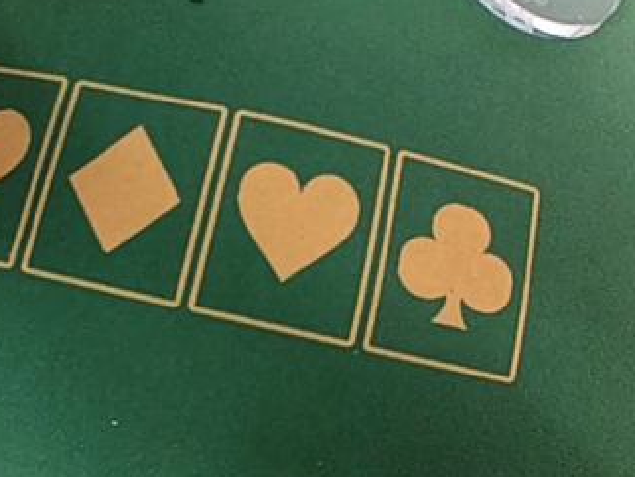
Question: How big is the depth gap between the spot at <501, 160> and the spot at <40, 274>?
Answer: 0.025 m

Question: how far is it the spot at <174, 18> to the spot at <598, 253>
Answer: 0.138 m

Question: What's the camera's distance to the spot at <125, 389>?
Answer: 0.158 m

Question: So how far away from us is the spot at <598, 253> in this picture?
Answer: 0.185 m

